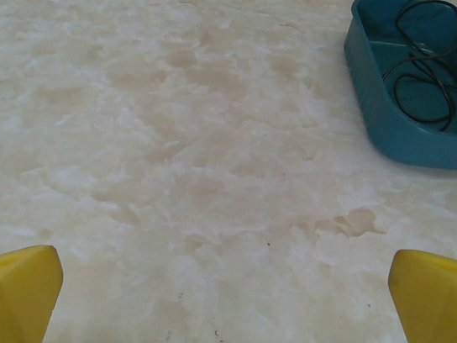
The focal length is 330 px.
(1) What is the Euclidean distance from the gripper fingertips to the teal tray at column 451, row 153 (centimeters)? Just the number.
Solution: 29.8
